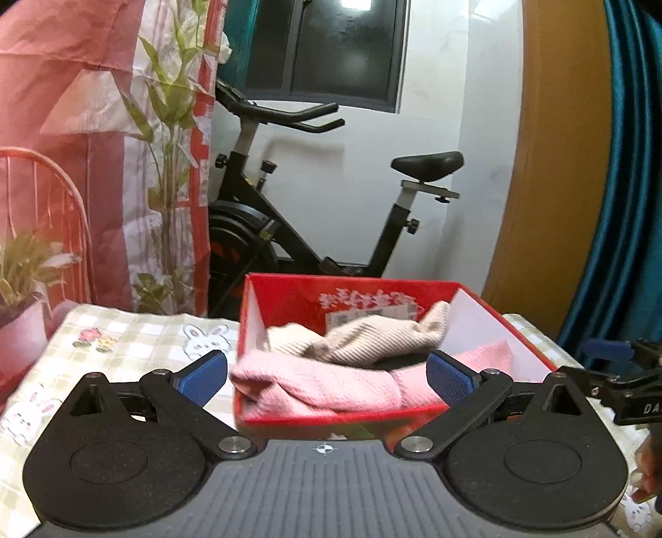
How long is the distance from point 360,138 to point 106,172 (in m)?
0.986

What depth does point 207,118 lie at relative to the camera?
2.585ft

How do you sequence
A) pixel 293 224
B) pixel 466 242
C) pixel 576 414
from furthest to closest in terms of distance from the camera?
pixel 293 224, pixel 466 242, pixel 576 414

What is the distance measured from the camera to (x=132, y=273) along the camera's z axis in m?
0.618

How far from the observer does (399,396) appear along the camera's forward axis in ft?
0.735

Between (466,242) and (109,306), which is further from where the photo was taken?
(466,242)

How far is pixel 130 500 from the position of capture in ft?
0.119

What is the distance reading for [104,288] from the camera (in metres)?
0.524

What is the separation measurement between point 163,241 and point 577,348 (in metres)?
1.254

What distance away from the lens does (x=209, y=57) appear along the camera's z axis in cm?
67.6

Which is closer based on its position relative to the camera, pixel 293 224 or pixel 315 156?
pixel 315 156

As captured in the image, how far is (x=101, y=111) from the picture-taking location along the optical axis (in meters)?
0.391

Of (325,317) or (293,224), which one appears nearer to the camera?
(325,317)

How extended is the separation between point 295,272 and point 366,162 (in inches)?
21.43

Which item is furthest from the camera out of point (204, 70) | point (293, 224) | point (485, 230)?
point (293, 224)

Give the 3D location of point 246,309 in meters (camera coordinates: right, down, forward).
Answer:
(-0.079, 0.029, 0.298)

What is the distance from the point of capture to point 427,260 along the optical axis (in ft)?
4.392

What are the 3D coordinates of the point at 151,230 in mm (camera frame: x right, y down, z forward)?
(-429, -123, 666)

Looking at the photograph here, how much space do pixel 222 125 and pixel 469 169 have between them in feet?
3.186

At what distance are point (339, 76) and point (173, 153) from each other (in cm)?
91.1

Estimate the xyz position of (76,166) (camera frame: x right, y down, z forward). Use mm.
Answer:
(-433, -197, 376)

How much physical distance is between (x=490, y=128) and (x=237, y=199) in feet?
3.020

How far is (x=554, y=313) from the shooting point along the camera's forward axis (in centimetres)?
72.4
